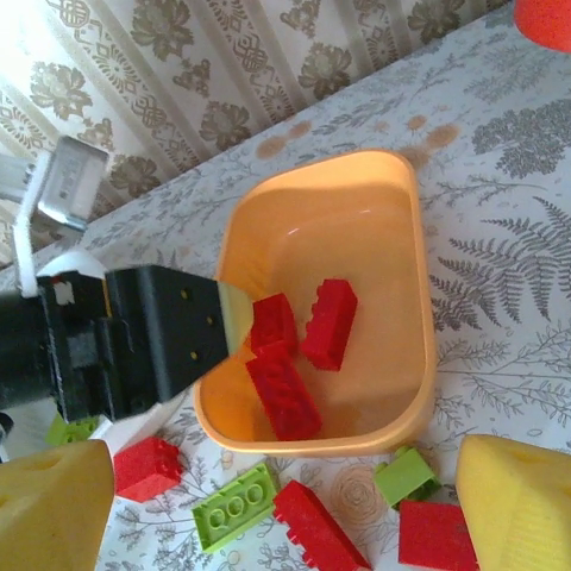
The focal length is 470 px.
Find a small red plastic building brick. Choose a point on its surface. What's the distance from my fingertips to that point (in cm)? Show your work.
Where the fingertips would meet: pixel (285, 462), depth ≈ 9.3 cm
Small red plastic building brick: pixel (314, 529), depth ≈ 27.0 cm
Forward = object depth − fingertip depth = 27.0 − 9.3 = 17.7 cm
Right of the fingertips ≈ 1.9 cm
Down from the fingertips ≈ 10.8 cm
Distance = √(forward² + right² + down²) = √(17.7² + 1.9² + 10.8²) = 20.8 cm
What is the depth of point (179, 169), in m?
0.63
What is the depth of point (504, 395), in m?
0.30
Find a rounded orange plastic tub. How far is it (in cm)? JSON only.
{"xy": [338, 217], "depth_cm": 43.6}
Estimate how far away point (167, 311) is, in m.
0.20
